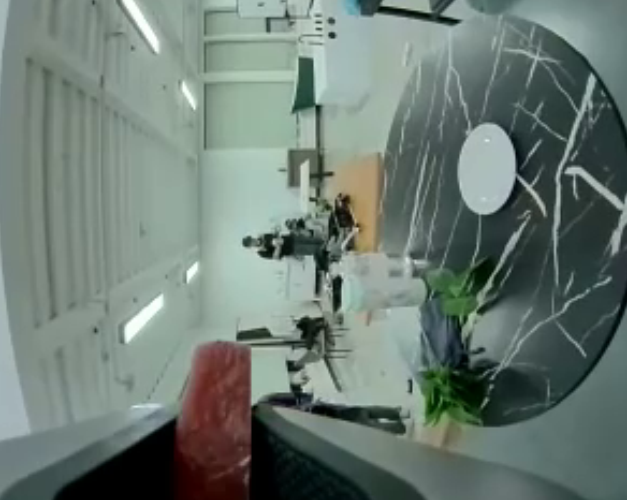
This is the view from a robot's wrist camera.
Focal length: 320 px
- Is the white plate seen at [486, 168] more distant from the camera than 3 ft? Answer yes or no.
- No.
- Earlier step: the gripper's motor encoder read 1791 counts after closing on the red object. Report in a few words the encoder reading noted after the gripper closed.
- 1791 counts
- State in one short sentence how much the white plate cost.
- The photo doesn't show what the plate cost, so I can't tell.
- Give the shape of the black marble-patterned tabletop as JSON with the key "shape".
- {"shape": "round"}
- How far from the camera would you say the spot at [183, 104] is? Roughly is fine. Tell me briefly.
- Somewhere near 18 ft.
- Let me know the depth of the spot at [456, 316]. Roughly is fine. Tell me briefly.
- 2 ft or so.
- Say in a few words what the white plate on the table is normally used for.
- Holding or serving food
